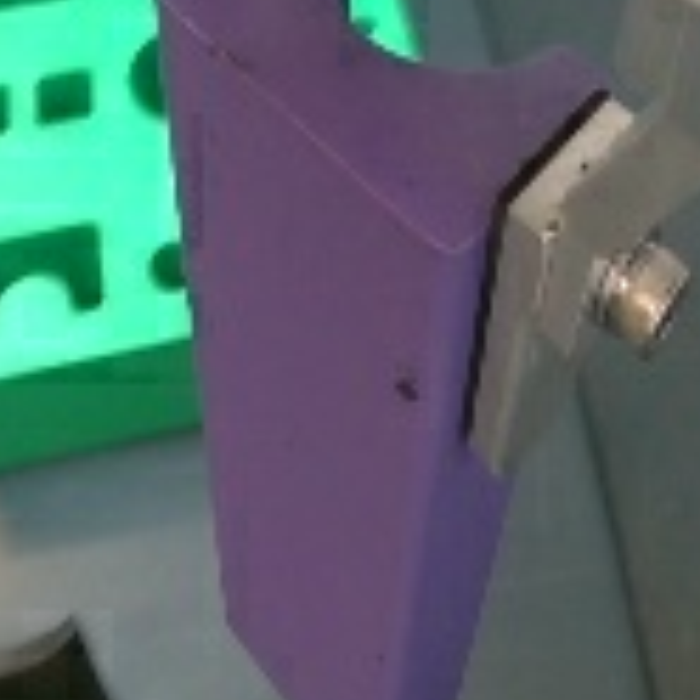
### Give the depth of the point at (31, 623) relative to the camera.
about 35.1 cm

### Which is the far one, the point at (629, 149) or the point at (646, 403)?
the point at (646, 403)

### Along the viewing direction, how far away is the point at (160, 589)?
about 36.0 cm

### For this photo, is the point at (409, 618) or the point at (239, 132) closer to the camera?
the point at (239, 132)

### Give an estimate of the distance between the point at (629, 149) and the point at (239, 132).
about 5.4 cm

